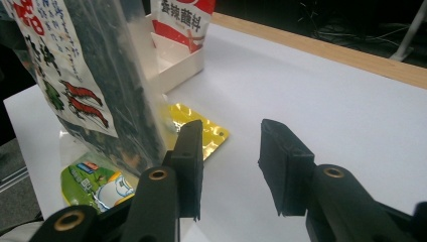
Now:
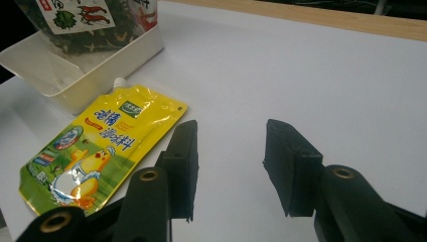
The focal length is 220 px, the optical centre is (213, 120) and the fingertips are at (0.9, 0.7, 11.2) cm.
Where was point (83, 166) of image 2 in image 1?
[126, 180]
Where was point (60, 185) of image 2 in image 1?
[104, 195]
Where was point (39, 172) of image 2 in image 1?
[84, 179]
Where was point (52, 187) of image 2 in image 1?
[96, 196]
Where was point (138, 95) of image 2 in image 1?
[179, 113]
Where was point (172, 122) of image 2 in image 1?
[214, 147]
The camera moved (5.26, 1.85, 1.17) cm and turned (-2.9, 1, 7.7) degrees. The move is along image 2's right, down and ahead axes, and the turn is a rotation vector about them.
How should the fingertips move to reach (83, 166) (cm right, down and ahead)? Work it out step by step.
In image 1: (126, 180)
Lens distortion: small
Without the rotation = (126, 180) rotated by (2.9, -1, -7.7) degrees = (131, 180)
Parallax in x = 131 - 83 = 48 px
Pixels from centre = 131 - 213 = -82 px
Depth = (focal length * move right - pixels from centre * move ahead) / parallax = (220 * 5.26 - (-82) * 1.17) / 48 = (1157.2 - (-95.94)) / 48 = 1253.14 / 48 = 26.1 cm
Right of the camera ≈ -15.6 cm
Down from the camera ≈ 5.5 cm
From the fingertips = (right, down, depth) - fingertips = (-15.6, 5.5, 26.1) - (0.9, 0.7, 11.2) = (-16.5, 4.8, 14.9) cm
Is that point where the fingertips would close? no
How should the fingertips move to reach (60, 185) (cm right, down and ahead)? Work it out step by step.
In image 1: (104, 195)
Lens distortion: small
Without the rotation = (104, 195) rotated by (2.9, -1, -7.7) degrees = (111, 197)
Parallax in x = 111 - 60 = 51 px
Pixels from centre = 111 - 213 = -102 px
Depth = (focal length * move right - pixels from centre * move ahead) / parallax = (220 * 5.26 - (-102) * 1.17) / 51 = (1157.2 - (-119.34)) / 51 = 1276.54 / 51 = 25.0 cm
Right of the camera = (x - centre x) * depth / focal length = (60 - 213) * 25.0 / 220 = -17.4 cm
Down from the camera = (y - centre y) * depth / focal length = (185 - 120) * 25.0 / 220 = 7.4 cm
From the fingertips = (right, down, depth) - fingertips = (-17.4, 7.4, 25.0) - (0.9, 0.7, 11.2) = (-18.3, 6.7, 13.8) cm
Is that point where the fingertips would close? no
